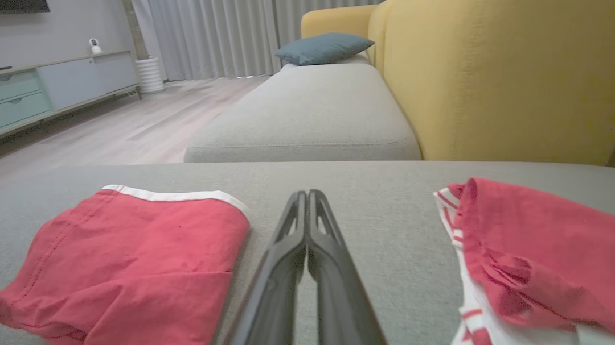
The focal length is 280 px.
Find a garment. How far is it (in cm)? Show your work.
Pixel: (139, 257)
Edge pixels: (21, 268), (230, 280)
Apparent size = sqrt((230 - 21)^2 + (280 - 268)^2) = 209 px
Physical size: about 14.8 cm
Distance = focal length * physical size / apparent size = 280 * 14.8 / 209 = 19.8 cm
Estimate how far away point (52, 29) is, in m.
2.277
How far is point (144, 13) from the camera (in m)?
3.379
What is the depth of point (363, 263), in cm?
23.4
